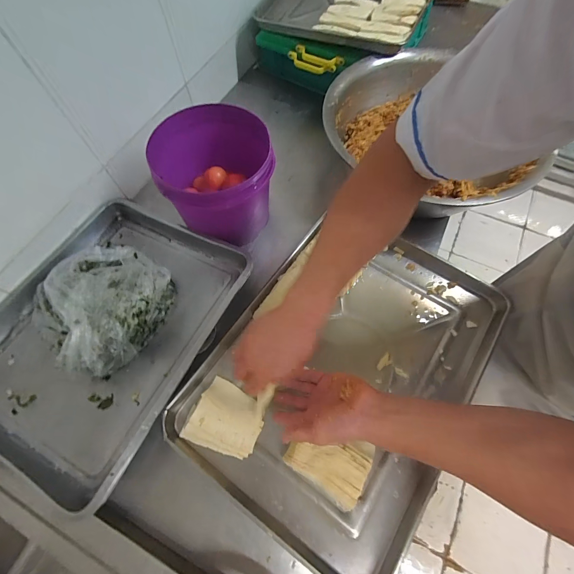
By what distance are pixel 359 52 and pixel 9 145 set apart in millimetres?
776

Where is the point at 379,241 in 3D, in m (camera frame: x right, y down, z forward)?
(0.118, -0.059, 0.385)

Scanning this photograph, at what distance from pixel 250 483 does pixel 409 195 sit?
0.491m

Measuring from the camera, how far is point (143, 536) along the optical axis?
1.528 ft

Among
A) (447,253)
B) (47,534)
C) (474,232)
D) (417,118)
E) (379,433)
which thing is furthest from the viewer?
(474,232)

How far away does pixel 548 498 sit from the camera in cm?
27.1

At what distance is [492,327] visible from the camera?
0.582 meters

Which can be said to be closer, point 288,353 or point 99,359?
point 288,353

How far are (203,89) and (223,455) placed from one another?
0.900 metres

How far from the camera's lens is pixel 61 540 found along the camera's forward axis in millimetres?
440

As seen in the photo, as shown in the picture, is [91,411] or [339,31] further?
[339,31]

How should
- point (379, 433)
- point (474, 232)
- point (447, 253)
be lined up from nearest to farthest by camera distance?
point (379, 433)
point (447, 253)
point (474, 232)

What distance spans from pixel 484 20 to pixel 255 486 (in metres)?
1.538

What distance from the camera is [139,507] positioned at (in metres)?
0.485

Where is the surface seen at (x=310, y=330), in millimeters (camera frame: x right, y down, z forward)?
(29, 54, 377)

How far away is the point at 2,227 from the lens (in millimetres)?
564

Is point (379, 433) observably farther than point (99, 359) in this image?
No

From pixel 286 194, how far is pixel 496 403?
2.405 ft

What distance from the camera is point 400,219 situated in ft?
1.245

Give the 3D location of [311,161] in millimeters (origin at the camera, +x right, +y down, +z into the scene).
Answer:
(68, -346, 837)

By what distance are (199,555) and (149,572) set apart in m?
0.073

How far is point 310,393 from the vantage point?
487 mm

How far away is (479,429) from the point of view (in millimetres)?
323
